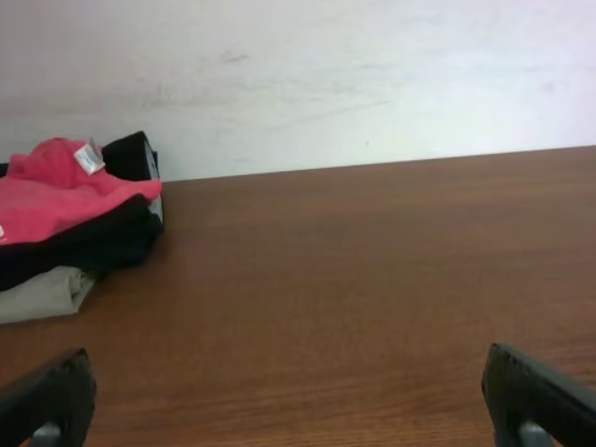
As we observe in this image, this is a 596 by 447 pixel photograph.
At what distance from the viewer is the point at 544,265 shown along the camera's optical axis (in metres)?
0.40

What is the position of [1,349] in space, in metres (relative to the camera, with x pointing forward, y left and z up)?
(0.342, 0.257, -0.109)

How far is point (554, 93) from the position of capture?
1.950 ft

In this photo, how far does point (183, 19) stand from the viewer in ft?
1.71

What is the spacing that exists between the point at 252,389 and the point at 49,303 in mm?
215

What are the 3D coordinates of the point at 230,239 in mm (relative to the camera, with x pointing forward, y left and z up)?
(471, 79, -18)

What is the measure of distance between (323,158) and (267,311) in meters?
0.33

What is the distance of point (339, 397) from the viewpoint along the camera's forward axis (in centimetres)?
28.3

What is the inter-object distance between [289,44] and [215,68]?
0.11m

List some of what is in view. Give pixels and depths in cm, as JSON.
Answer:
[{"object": "white wall", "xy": [327, 75], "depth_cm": 56.6}]

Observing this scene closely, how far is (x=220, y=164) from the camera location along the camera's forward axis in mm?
624

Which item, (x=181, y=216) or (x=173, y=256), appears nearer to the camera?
(x=173, y=256)

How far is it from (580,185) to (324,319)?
0.42m

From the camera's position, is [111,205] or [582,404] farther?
[111,205]

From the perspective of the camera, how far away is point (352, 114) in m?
0.59

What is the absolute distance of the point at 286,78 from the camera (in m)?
0.56

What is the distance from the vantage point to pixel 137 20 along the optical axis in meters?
0.52

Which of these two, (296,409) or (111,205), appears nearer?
(296,409)
